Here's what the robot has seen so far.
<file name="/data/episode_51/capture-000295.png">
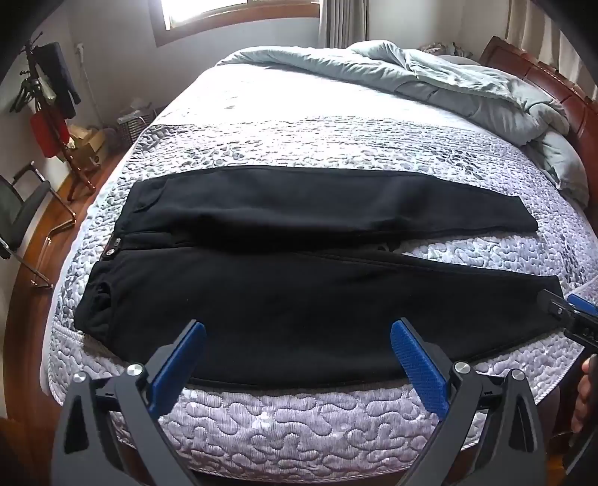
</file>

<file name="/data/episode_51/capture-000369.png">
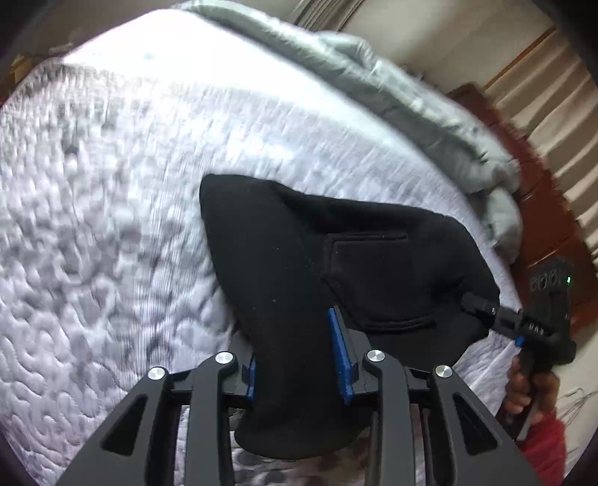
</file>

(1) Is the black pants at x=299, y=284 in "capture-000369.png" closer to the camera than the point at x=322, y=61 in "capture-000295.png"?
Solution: Yep.
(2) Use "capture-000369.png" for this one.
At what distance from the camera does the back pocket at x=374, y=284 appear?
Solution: 17.5 cm.
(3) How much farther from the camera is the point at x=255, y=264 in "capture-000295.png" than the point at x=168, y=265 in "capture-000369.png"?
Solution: 12.5 cm.
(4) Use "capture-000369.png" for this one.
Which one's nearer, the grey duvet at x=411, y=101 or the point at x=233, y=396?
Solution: The point at x=233, y=396.
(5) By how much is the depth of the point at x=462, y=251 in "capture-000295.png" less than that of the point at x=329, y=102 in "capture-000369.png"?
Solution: 26.6 cm.
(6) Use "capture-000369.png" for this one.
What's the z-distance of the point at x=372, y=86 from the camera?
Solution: 64.2 cm.
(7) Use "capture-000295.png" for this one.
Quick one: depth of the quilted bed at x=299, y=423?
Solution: 19.4 cm.
